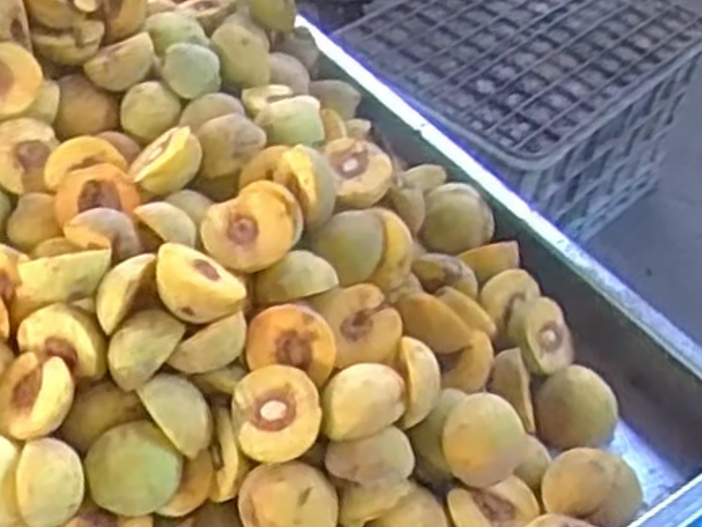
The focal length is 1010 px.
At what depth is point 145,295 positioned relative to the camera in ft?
2.123

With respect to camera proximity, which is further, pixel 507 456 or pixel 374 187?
pixel 374 187

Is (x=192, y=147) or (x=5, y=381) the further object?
(x=192, y=147)

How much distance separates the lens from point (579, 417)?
0.767m

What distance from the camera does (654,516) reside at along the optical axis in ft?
2.191

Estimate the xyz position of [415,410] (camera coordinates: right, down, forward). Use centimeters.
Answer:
(4.1, 9.5, 65.7)

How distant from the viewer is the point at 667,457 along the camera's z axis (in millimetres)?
792

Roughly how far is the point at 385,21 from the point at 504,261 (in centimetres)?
61.7

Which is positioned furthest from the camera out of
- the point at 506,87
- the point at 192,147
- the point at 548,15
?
the point at 548,15

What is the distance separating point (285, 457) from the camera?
2.077ft

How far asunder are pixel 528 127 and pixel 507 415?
0.623 metres

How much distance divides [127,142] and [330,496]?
0.352m

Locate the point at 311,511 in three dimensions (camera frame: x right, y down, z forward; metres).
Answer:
(-0.025, 0.154, 0.625)

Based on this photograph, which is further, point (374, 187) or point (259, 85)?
point (259, 85)

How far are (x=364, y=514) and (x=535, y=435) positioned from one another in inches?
6.41

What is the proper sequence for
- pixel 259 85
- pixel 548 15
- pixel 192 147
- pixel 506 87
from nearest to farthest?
pixel 192 147
pixel 259 85
pixel 506 87
pixel 548 15

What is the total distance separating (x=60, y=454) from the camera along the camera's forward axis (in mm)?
614

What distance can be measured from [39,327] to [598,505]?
38.5 cm

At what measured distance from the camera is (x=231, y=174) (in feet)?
2.528

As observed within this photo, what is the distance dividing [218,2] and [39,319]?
0.446m

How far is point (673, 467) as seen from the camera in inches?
30.27

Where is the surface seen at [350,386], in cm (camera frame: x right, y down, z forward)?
(-0.1, 7.8, 63.9)

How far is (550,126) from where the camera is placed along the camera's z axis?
48.41 inches
